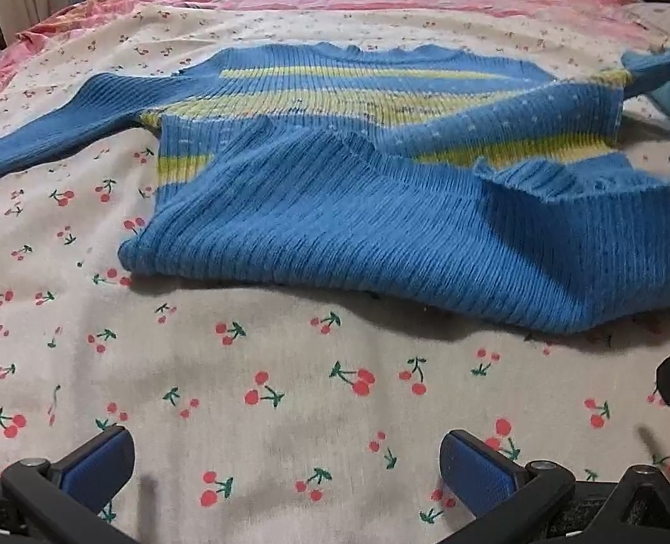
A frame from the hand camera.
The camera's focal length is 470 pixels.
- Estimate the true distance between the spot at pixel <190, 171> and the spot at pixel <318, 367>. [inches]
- I'd say 6.1 inches.
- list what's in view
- A blue sweater with yellow stripes, a cherry-print cloth under it, some pink fabric at the back, and the gripper's fingers.
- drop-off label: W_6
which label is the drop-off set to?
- The drop-off label is W_6.
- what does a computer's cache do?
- It keeps frequently used data close at hand so it can be accessed faster.
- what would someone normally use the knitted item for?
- It is worn on the upper body to keep warm.
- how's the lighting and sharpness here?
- Dim indoor light, slightly soft
